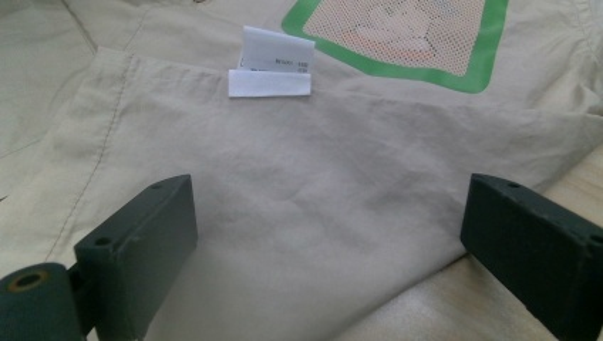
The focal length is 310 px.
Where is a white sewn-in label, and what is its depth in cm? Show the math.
Pixel: (278, 53)
Edges: (244, 48), (313, 55)
Span in the image = sqrt((313 - 244)**2 + (55 - 48)**2) = 69 px
True span ~ 2.6 cm
Depth = focal length * true span / span in the image = 310 * 2.6 / 69 = 11.7 cm
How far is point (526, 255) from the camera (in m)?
0.064
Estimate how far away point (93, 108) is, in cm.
11.9
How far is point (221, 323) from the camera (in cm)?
8.6
